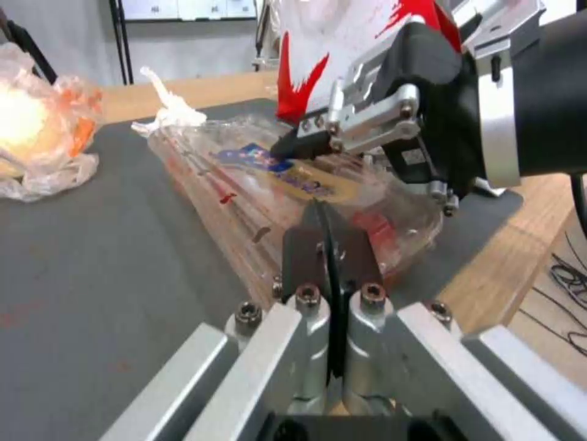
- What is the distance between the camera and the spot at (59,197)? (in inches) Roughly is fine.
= 9
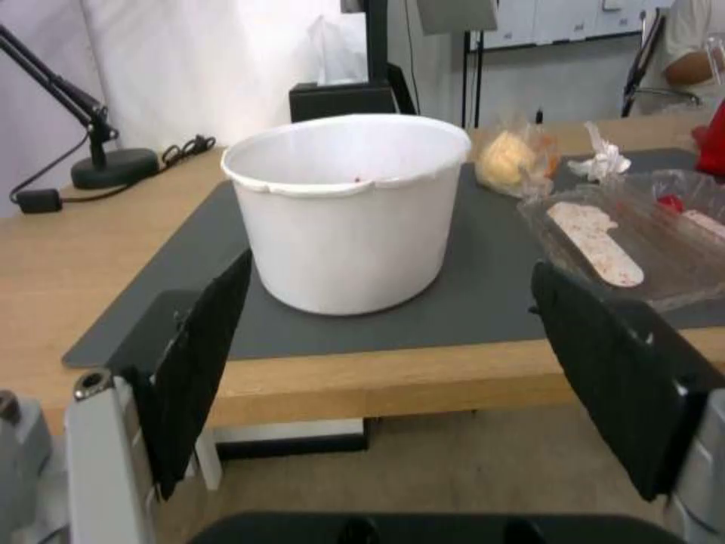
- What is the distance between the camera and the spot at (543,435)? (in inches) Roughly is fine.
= 50
